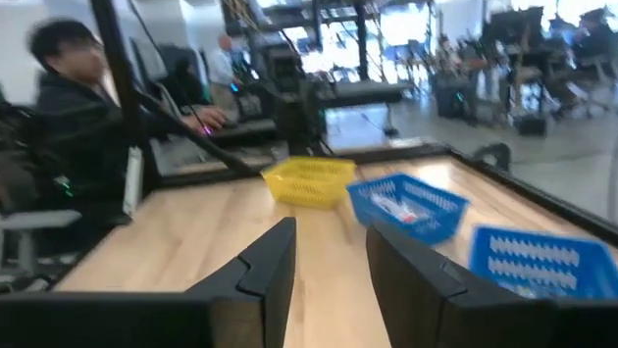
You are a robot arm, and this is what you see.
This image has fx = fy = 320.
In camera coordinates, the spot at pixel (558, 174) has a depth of 250 cm.
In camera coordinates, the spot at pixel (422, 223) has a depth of 39 cm.
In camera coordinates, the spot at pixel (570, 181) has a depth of 237 cm.
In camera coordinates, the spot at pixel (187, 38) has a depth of 271 cm.
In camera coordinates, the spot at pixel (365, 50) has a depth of 148 cm.
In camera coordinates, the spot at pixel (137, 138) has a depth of 71 cm.
